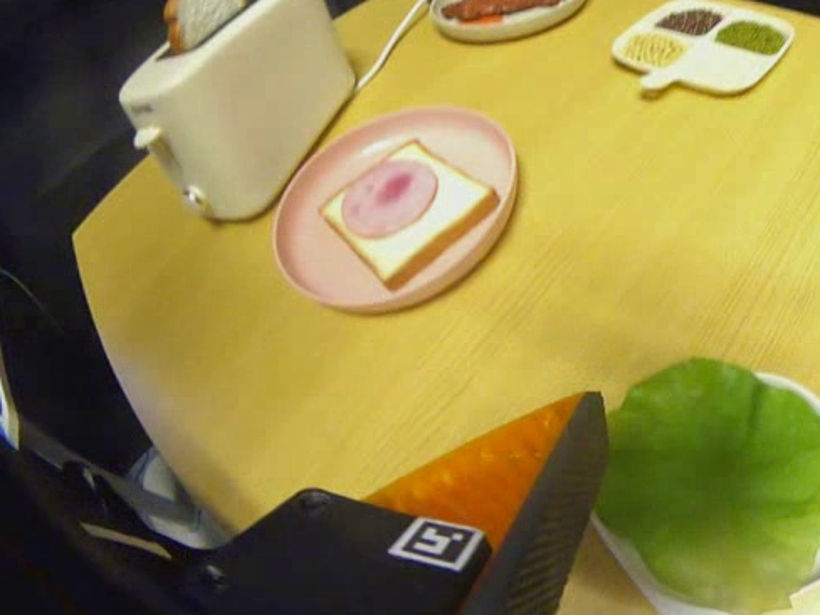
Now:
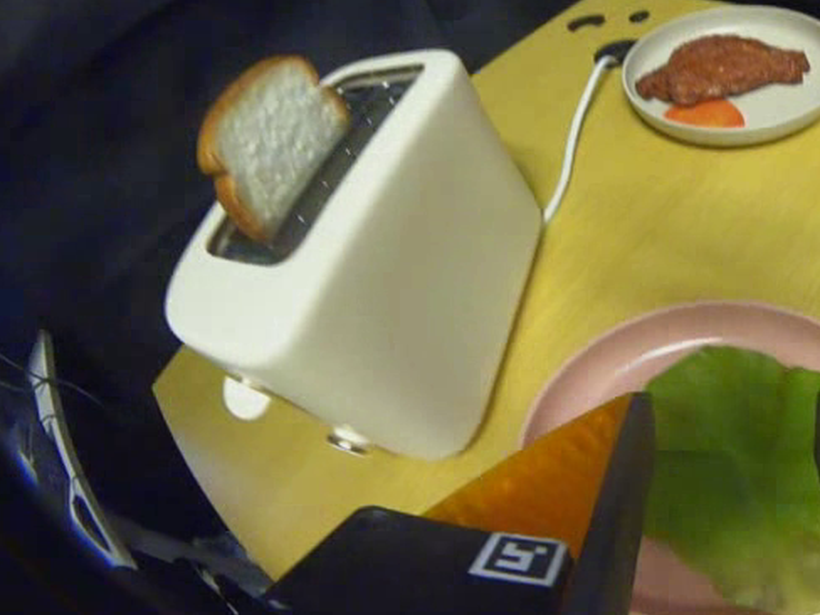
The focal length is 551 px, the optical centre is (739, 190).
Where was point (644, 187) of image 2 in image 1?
[425, 68]
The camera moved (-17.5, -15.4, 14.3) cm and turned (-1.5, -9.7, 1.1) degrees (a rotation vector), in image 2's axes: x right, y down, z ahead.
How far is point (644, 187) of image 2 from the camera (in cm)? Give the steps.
Match in image 1: (425, 68)
Lens distortion: too large to triangulate
Estimated depth ≈ 40.6 cm
